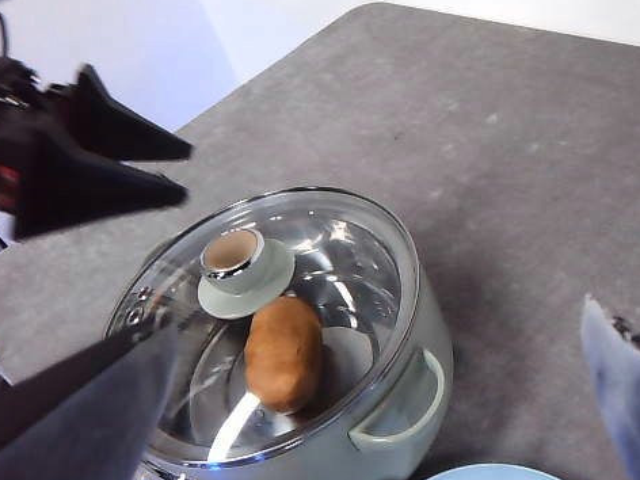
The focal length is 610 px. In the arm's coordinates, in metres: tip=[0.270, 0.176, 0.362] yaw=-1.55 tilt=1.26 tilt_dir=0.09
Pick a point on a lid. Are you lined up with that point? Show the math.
Lid: at (326, 247)
Going straight down, the gripper lands: below the image
Gap right in the image ≈ -0.096 m
Gap up in the image ≈ 0.298 m
Image right, in the arm's axes = (cos(yaw), sin(yaw)) = (cos(-1.55), sin(-1.55)) = (0.021, -1.000)
Image up, in the arm's axes = (-sin(yaw), cos(yaw)) = (1.000, 0.021)
Move = gap right × image right + gap up × image up = -0.096 × (0.021, -1.000) + 0.298 × (1.000, 0.021) = (0.296, 0.102) m
Goal = tip + move = (0.270, 0.176) + (0.296, 0.102) = (0.566, 0.278) m
Length of the move = √(0.296² + 0.102²) = 0.313 m
Lined up (within 0.02 m)? 0.313 ≥ 0.02, so no
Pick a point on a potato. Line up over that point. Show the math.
Potato: at (284, 345)
Going straight down, the gripper lands: below the image
Gap right in the image ≈ -0.121 m
Gap up in the image ≈ 0.199 m
Image right, in the arm's axes = (cos(yaw), sin(yaw)) = (cos(-1.55), sin(-1.55)) = (0.021, -1.000)
Image up, in the arm's axes = (-sin(yaw), cos(yaw)) = (1.000, 0.021)
Move = gap right × image right + gap up × image up = -0.121 × (0.021, -1.000) + 0.199 × (1.000, 0.021) = (0.196, 0.125) m
Goal = tip + move = (0.270, 0.176) + (0.196, 0.125) = (0.466, 0.301) m
Length of the move = √(0.196² + 0.125²) = 0.232 m
Lined up to begin with (within 0.02 m)? 0.232 ≥ 0.02, so no
